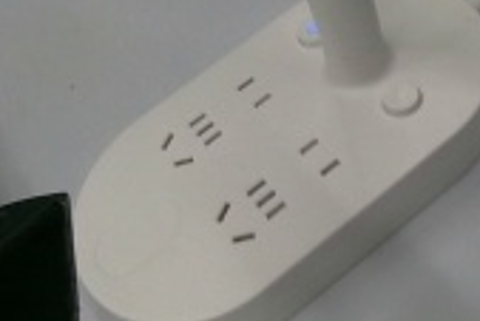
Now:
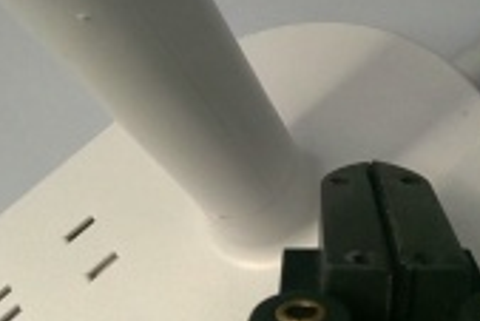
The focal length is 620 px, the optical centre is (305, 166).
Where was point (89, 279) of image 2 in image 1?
[255, 107]
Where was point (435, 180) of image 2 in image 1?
[453, 53]
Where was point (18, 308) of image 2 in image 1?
[212, 123]
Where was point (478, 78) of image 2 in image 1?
[478, 11]
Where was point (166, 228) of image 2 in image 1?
[300, 81]
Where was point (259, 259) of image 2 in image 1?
[356, 92]
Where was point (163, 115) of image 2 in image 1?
out of view
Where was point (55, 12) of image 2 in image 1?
out of view
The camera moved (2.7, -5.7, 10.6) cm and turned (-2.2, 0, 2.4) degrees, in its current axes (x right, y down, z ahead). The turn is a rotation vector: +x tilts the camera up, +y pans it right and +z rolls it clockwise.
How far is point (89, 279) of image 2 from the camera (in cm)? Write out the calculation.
In image 1: (255, 107)
Lens distortion: small
Corrected for the turn = (255, 107) rotated by (2.2, 0, -2.4) degrees = (252, 85)
Disparity in y = 85 - 279 = -194 px
Pixels from centre = 85 - 166 = -81 px
Depth = (focal length · move down - pixels from centre · move ahead) / disparity = (620 · (-5.7) - (-81) · 10.6) / (-194) = (-3534 - (-858.6)) / (-194) = -2675.4 / (-194) = 13.8 cm
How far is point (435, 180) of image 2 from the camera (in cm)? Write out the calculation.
In image 1: (453, 53)
Lens distortion: small
Corrected for the turn = (453, 53) rotated by (2.2, 0, -2.4) degrees = (449, 22)
Disparity in y = 22 - 180 = -158 px
Pixels from centre = 22 - 166 = -144 px
Depth = (focal length · move down - pixels from centre · move ahead) / disparity = (620 · (-5.7) - (-144) · 10.6) / (-158) = (-3534 - (-1526.4)) / (-158) = -2007.6 / (-158) = 12.7 cm
